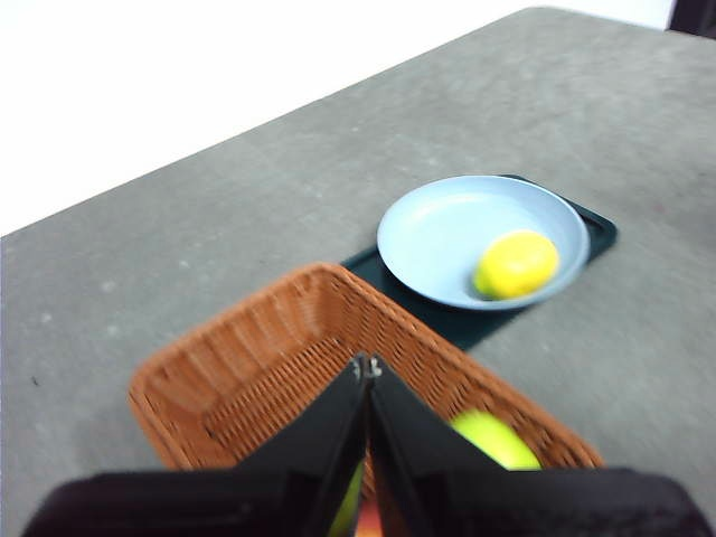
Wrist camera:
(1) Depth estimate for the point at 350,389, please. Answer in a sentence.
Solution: The camera's distance to the point at 350,389 comes out to 10.8 cm.
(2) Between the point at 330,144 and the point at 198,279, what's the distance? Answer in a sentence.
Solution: The 3D distance between the point at 330,144 and the point at 198,279 comes to 29.6 cm.
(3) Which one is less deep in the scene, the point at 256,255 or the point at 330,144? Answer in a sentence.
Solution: Looking at the point at 256,255 and the point at 330,144, the camera sits closer to the point at 256,255.
